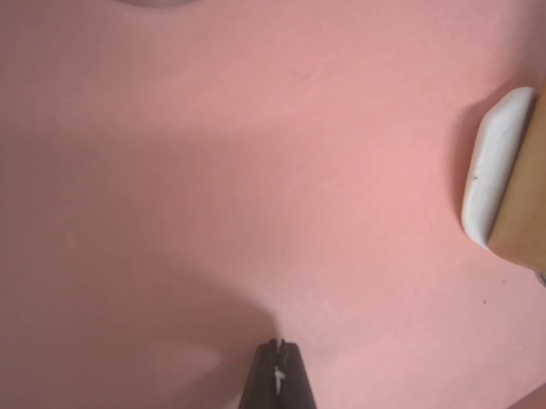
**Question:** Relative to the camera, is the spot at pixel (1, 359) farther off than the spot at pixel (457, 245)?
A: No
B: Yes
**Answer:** A

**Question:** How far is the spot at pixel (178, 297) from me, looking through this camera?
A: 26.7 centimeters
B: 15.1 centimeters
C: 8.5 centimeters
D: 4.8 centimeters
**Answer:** C

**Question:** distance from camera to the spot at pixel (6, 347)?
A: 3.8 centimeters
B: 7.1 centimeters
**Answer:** B

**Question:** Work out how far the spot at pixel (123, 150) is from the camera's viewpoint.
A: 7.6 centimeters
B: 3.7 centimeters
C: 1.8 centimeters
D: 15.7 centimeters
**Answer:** A

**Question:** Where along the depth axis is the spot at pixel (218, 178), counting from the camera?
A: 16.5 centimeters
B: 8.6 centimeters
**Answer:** B

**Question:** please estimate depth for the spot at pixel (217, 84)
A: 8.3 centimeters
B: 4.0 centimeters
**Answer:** A

